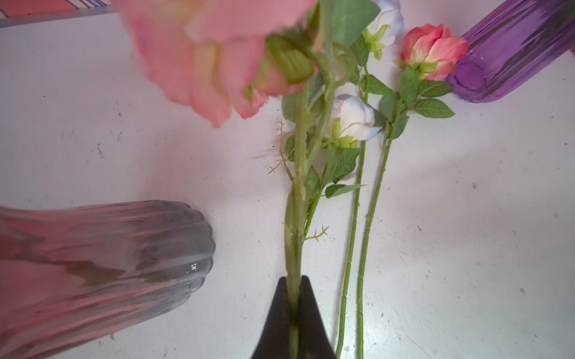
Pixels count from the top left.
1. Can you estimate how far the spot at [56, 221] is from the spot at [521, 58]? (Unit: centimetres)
46.8 centimetres or so.
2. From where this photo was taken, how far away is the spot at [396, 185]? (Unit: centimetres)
Looks like 28.0 centimetres.
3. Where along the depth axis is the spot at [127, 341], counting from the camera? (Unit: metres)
Somewhere near 0.213 metres.
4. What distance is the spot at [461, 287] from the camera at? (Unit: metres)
I'd say 0.257 metres.
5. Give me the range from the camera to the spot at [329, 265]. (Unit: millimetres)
248 millimetres.
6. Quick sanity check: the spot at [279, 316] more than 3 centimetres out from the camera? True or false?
true
